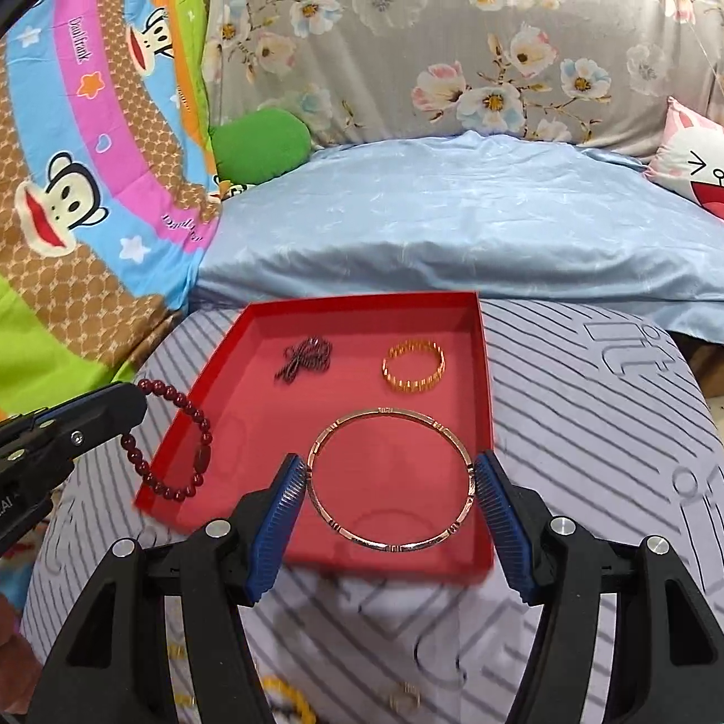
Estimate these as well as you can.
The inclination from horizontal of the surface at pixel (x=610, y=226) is 0°.
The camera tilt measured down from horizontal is 42°.
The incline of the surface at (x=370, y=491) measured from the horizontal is 2°.
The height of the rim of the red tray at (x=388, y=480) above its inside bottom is 4.2 cm.
